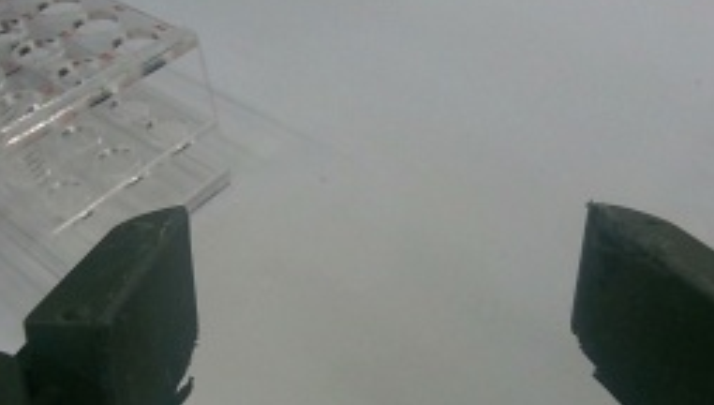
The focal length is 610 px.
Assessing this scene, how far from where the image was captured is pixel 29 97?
0.20 meters

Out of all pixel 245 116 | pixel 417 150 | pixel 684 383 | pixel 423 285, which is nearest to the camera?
pixel 684 383

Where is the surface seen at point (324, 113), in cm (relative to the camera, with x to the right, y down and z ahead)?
(-1.6, -4.3, 30.5)

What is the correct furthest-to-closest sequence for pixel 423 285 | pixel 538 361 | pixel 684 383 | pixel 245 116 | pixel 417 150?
1. pixel 245 116
2. pixel 417 150
3. pixel 423 285
4. pixel 538 361
5. pixel 684 383

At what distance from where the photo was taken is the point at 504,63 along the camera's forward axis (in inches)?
13.05

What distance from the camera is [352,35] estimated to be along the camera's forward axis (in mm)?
355

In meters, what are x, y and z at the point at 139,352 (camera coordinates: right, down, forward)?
(-0.028, 0.019, 0.076)

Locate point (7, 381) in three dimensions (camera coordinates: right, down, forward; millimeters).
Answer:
(-38, 19, 64)

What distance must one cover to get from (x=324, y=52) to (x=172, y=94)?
3.35 inches

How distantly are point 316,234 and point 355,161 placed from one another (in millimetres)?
47

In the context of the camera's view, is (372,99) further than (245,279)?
Yes

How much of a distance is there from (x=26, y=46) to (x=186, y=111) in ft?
0.30

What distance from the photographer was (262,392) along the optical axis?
0.20m

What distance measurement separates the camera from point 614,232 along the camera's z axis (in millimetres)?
92

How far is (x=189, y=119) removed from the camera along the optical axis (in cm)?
30.2

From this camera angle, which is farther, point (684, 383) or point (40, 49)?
point (40, 49)

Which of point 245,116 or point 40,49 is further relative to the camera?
point 245,116

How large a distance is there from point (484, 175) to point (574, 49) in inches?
4.56

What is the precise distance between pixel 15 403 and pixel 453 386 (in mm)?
160

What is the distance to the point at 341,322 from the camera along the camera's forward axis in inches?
8.62

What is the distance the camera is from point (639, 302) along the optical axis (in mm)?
86

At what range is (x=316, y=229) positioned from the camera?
25.1cm

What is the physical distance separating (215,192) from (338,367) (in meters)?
0.10
